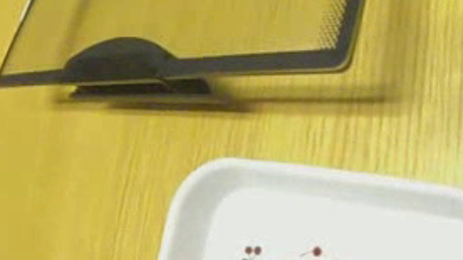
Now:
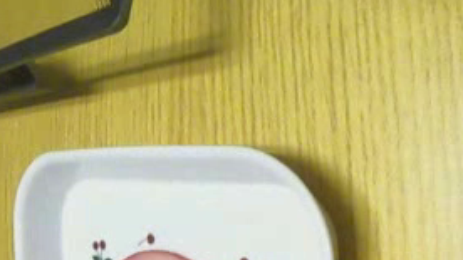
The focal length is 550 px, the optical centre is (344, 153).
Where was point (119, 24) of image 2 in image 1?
[342, 67]
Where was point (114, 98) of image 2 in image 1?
[274, 120]
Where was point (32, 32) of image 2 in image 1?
[230, 51]
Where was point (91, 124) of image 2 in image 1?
[244, 140]
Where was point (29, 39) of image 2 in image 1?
[225, 57]
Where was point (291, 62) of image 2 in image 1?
[455, 122]
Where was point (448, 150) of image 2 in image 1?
out of view
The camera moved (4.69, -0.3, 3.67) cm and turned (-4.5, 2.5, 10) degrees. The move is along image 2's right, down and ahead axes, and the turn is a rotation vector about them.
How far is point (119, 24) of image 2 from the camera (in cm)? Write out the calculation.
Match in image 1: (342, 67)
Lens distortion: too large to triangulate
Estimated depth ~ 14.3 cm
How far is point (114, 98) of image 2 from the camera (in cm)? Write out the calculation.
Match in image 1: (274, 120)
Lens distortion: too large to triangulate
Estimated depth ~ 21.3 cm
